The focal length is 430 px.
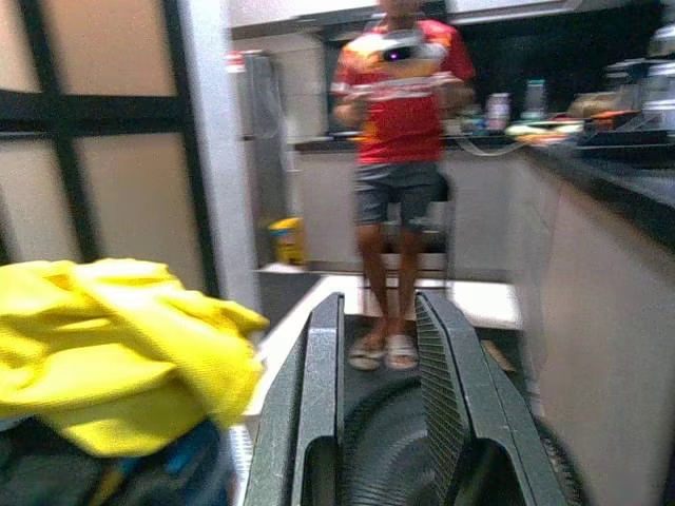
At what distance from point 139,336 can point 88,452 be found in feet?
0.244

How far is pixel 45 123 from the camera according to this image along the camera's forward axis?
88.8 centimetres

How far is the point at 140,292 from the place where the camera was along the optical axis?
0.305 m

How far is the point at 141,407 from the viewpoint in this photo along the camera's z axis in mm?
276

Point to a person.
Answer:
[400, 159]

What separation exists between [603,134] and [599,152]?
0.183ft

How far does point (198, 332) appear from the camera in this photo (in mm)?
305

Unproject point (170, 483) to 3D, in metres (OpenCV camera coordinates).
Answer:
(-0.119, 0.169, 0.300)

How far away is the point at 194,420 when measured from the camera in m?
0.300

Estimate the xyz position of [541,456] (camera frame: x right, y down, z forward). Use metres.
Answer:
(0.030, 0.031, 0.062)

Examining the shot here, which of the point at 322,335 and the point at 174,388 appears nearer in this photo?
the point at 322,335

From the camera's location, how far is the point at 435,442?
79mm

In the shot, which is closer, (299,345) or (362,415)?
(299,345)

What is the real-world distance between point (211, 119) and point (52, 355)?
3.628ft

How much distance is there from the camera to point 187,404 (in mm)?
296

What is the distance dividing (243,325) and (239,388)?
0.071m

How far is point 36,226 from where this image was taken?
2.904 ft

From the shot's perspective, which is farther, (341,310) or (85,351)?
(85,351)
